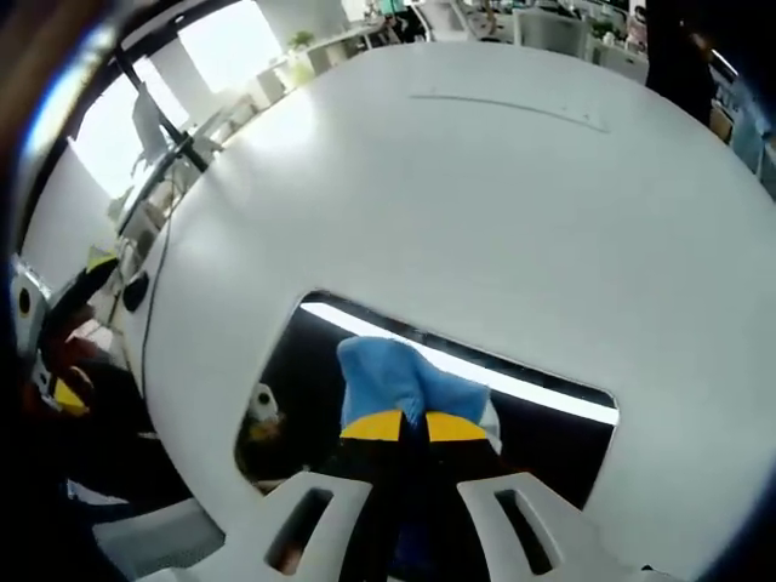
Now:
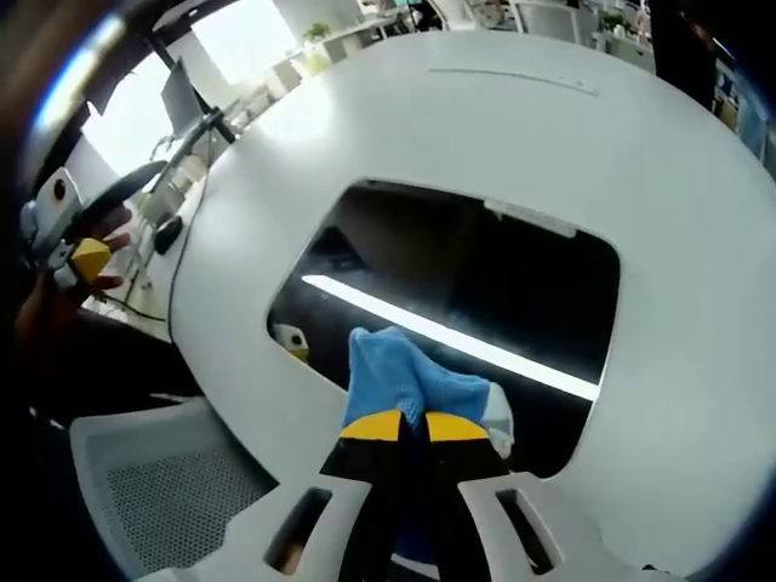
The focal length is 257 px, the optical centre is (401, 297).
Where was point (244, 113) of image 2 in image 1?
[226, 124]
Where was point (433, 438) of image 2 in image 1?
on the gripper
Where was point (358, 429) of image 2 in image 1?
on the gripper
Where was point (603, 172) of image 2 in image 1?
[619, 272]
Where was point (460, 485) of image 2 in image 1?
on the gripper
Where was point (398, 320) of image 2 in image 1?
hidden
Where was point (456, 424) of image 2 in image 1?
on the gripper
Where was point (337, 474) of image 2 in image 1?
on the gripper
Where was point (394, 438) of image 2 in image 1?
on the gripper
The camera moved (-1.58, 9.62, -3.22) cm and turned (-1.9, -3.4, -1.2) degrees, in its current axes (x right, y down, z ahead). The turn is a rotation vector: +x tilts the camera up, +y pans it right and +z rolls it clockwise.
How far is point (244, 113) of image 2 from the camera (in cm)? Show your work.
Same point in image 1: (226, 124)
Lens distortion: too large to triangulate
Depth ≈ 295.9 cm
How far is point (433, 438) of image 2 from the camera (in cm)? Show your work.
Same point in image 1: it moves with the camera, so can't triangulate
Depth ≈ 8.4 cm
